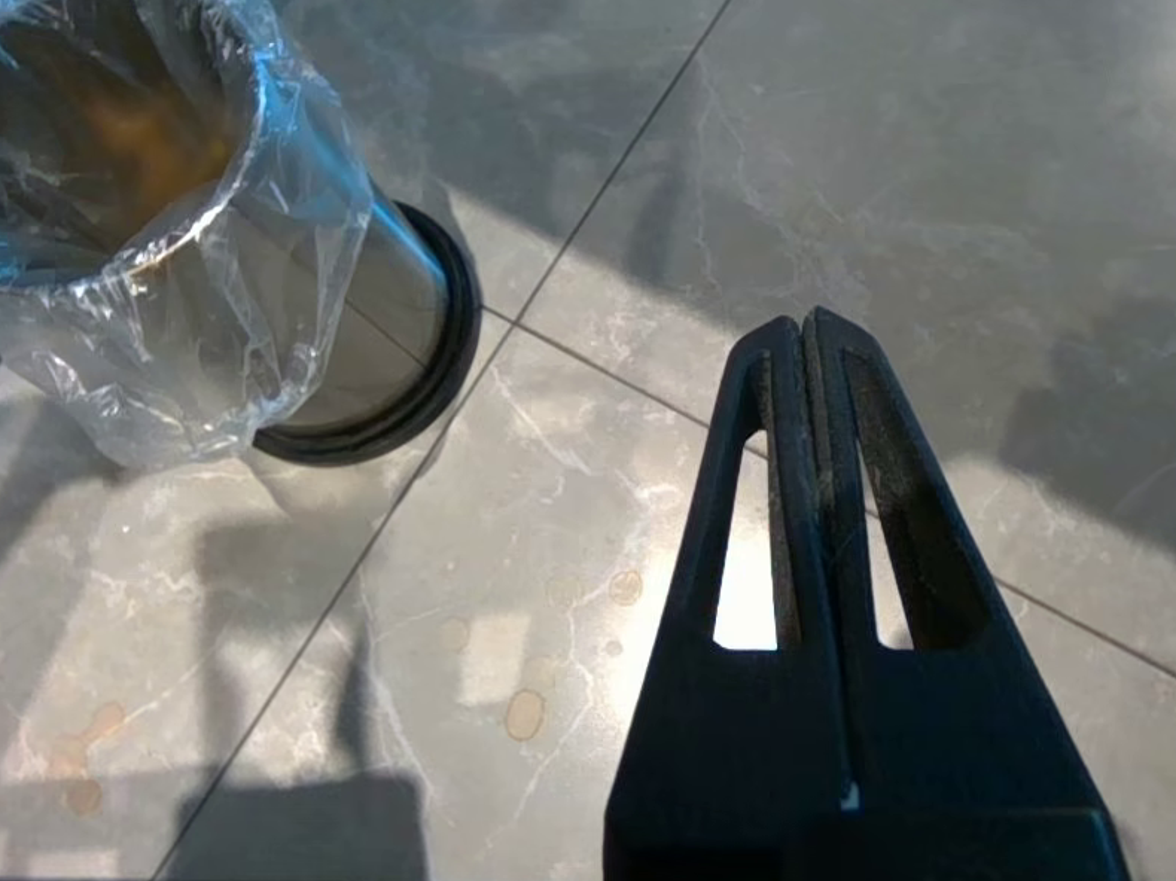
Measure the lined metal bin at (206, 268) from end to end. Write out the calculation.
Real span ≈ 35.2 cm
Endpoints: (6, 16), (357, 459)
Span in pixels = sqrt((357 - 6)^2 + (459 - 16)^2) = 565 px
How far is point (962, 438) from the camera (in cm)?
70.3
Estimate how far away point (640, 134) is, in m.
0.803
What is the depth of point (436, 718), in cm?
67.8
